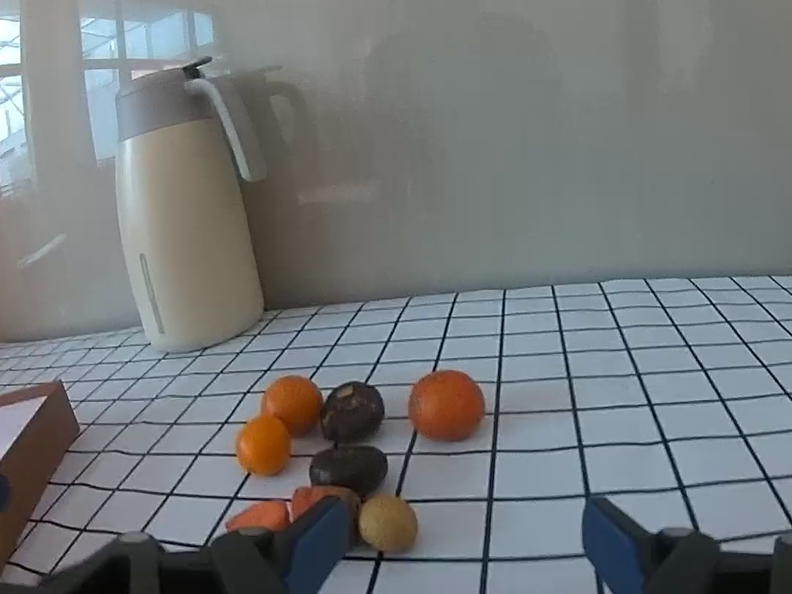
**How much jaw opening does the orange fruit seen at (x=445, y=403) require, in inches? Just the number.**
1.7

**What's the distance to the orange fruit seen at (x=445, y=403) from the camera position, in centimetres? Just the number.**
29.6

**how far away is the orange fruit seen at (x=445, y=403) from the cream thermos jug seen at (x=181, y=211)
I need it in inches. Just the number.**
12.9

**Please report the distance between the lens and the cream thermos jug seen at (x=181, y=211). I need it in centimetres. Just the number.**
43.3

